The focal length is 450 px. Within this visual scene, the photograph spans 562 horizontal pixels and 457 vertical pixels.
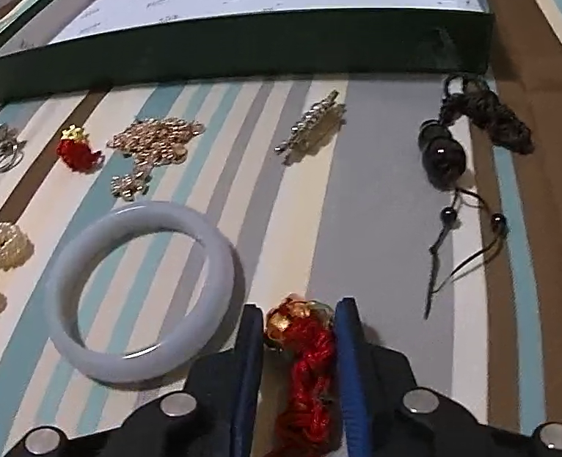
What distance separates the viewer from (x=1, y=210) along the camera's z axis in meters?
0.189

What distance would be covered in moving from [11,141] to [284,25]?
0.164 meters

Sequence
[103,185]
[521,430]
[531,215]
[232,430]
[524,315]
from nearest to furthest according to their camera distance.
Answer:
[232,430] → [521,430] → [524,315] → [531,215] → [103,185]

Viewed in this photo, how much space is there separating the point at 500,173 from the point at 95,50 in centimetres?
21.3

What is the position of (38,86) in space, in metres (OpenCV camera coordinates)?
(-0.156, -0.089, 0.248)

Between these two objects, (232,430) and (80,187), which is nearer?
(232,430)

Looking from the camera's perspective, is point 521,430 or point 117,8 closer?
point 521,430

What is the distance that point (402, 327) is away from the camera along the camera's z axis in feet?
0.415

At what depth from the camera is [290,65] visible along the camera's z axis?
0.215 meters

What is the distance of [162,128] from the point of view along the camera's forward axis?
0.664ft

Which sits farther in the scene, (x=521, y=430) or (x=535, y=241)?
(x=535, y=241)

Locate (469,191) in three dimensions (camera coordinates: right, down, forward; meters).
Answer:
(0.069, -0.013, 0.154)

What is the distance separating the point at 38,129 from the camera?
23.0cm

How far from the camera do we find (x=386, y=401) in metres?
0.082

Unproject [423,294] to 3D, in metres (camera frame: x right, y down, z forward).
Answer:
(0.044, 0.021, 0.132)

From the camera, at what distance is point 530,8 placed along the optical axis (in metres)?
0.241

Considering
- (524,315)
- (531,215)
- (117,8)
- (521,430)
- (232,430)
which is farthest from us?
(117,8)

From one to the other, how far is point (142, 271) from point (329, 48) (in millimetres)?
134

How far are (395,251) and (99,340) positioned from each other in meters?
0.103

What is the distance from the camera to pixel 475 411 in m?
0.106

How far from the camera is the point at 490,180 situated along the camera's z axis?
15.6 cm

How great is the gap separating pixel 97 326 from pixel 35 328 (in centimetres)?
2.8

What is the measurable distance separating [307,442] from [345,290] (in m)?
0.049
